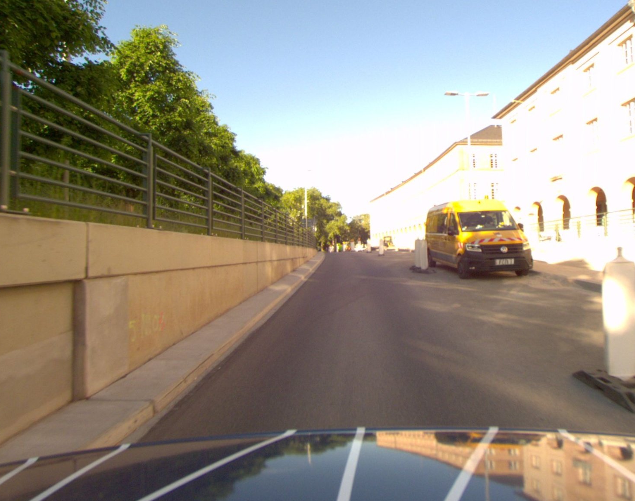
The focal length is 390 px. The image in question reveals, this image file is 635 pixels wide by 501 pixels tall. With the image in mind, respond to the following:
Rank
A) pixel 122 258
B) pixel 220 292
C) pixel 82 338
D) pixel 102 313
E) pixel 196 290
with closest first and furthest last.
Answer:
1. pixel 82 338
2. pixel 102 313
3. pixel 122 258
4. pixel 196 290
5. pixel 220 292

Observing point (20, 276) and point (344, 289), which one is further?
point (344, 289)

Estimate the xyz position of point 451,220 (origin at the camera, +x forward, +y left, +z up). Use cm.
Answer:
(1239, -446, 100)

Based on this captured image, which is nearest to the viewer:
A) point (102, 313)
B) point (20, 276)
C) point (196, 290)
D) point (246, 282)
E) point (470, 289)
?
point (20, 276)

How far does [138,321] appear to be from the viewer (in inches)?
180

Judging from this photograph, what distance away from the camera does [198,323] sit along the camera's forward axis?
243 inches

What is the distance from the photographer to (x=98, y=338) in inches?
154

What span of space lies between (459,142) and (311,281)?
4163cm

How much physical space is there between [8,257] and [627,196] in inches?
1076

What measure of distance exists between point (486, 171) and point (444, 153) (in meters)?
7.56

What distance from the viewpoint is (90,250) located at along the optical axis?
12.5 feet

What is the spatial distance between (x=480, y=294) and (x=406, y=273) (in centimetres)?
543

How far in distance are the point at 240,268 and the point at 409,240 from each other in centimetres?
7108

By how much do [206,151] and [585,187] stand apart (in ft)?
78.5

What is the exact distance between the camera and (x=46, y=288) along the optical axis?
11.0 ft

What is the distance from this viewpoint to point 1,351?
309cm

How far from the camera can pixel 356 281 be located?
42.7ft

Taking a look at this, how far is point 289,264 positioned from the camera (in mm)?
14474

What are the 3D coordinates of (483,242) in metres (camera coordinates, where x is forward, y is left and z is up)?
(10.66, -4.77, 0.24)

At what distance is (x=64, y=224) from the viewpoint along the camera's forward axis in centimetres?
454

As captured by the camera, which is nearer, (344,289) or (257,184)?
(344,289)

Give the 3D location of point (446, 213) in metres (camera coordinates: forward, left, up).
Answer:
(13.17, -4.58, 1.29)
